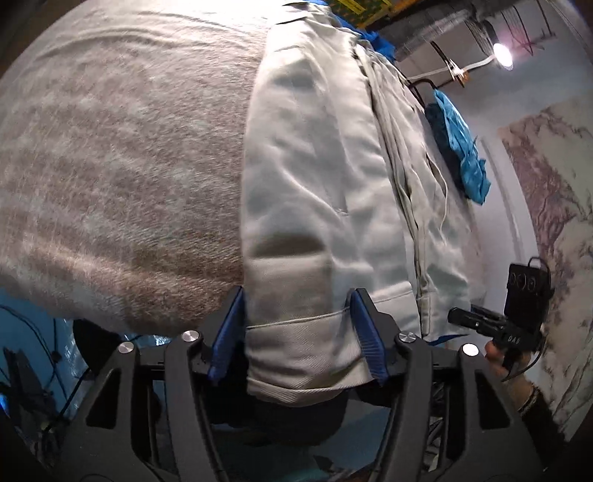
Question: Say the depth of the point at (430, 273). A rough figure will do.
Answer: Approximately 21 cm

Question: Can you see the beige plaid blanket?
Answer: Yes

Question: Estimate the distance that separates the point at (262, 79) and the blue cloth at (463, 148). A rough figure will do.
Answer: Approximately 55 cm

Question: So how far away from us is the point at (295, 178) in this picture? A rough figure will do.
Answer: Approximately 13 cm

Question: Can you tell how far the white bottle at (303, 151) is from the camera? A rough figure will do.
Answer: There isn't a white bottle in this view.

